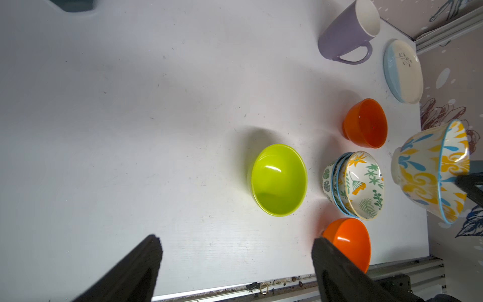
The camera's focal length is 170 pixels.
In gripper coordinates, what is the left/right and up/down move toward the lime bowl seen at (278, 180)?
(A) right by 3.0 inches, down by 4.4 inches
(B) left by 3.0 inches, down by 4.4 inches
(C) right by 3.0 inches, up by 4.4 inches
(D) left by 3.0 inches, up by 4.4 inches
A
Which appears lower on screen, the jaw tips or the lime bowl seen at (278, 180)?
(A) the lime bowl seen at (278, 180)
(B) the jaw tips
B
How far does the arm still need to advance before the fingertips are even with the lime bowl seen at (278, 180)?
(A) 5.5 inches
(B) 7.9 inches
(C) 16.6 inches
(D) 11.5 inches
B
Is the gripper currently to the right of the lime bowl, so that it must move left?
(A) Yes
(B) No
B
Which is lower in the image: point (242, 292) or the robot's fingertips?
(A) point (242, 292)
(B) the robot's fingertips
A
